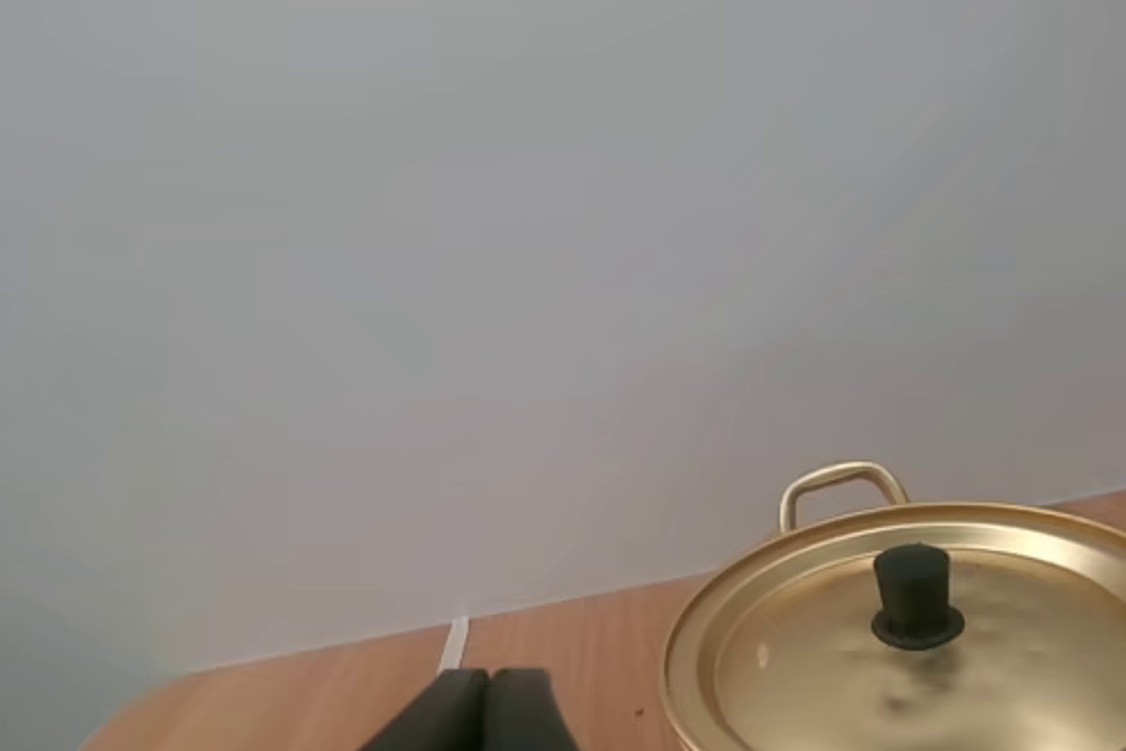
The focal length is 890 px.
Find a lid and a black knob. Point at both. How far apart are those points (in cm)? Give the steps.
Lid: pixel (901, 670), depth ≈ 26.7 cm
Black knob: pixel (915, 620), depth ≈ 27.4 cm
Offset in the image plane ≈ 1.6 cm
Depth offset = 27.4 − 26.7 = 0.7 cm
Straight-line distance = √(offset in the image plane² + depth offset²) = √(1.6² + 0.7²) = 1.7 cm
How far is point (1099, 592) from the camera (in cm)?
28.8
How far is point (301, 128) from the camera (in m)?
0.418
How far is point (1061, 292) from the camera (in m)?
0.439
